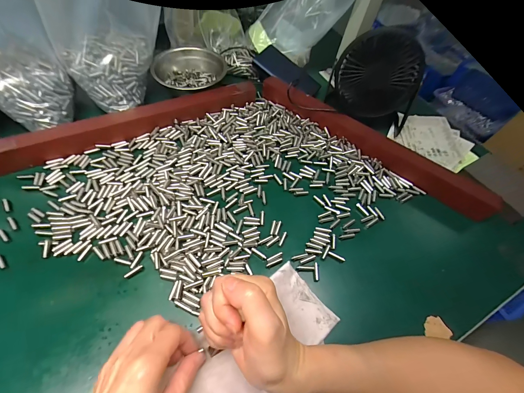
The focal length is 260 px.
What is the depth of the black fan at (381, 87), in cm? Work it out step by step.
Edges: (400, 27), (361, 122)
Physical span ≈ 16.9 cm
Apparent span = √((400 - 361)² + (122 - 27)²) = 103 px
Depth = focal length × physical span / apparent span = 260 × 16.9 / 103 = 42.7 cm
